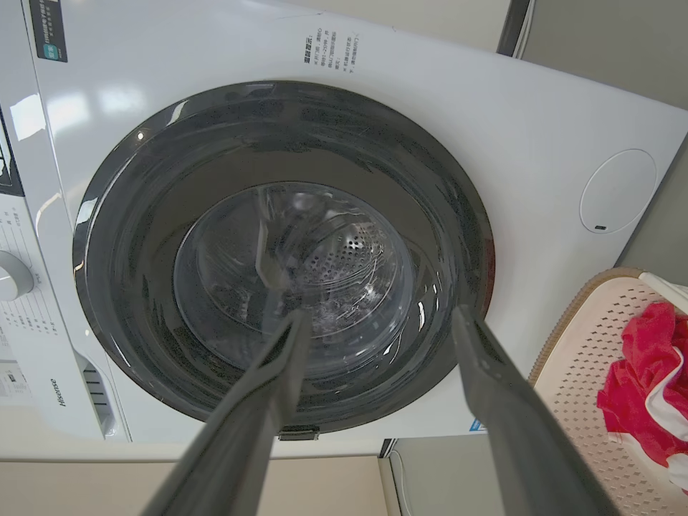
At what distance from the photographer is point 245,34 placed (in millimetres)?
315

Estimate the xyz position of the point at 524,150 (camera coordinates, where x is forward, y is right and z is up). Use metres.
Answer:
(0.375, 0.203, 0.120)

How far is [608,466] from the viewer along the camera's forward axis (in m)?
0.430

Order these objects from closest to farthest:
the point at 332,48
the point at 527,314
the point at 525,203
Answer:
1. the point at 332,48
2. the point at 525,203
3. the point at 527,314

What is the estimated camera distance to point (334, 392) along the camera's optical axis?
0.537 metres

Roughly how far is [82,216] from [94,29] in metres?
0.167

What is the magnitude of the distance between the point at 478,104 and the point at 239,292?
371mm

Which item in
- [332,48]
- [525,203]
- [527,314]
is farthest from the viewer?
[527,314]

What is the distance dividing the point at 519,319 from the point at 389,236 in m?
0.250

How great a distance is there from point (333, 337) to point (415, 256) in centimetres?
18.8

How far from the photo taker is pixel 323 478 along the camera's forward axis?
1.344 metres

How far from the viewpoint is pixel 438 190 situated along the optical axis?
371mm

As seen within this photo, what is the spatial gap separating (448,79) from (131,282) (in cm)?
39.9

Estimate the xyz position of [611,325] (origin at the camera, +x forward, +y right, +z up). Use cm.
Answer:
(41.3, 34.2, -8.7)

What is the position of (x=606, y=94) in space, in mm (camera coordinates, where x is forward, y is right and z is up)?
(347, 283, 177)

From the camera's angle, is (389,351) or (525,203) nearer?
(525,203)

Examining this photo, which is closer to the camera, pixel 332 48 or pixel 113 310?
pixel 332 48

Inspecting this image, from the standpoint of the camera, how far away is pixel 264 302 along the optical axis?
500mm

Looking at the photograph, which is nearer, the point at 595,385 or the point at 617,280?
the point at 617,280

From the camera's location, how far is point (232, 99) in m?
0.312

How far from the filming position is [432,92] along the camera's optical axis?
34.2cm

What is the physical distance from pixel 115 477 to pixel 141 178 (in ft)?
3.736

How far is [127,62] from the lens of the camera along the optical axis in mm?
318
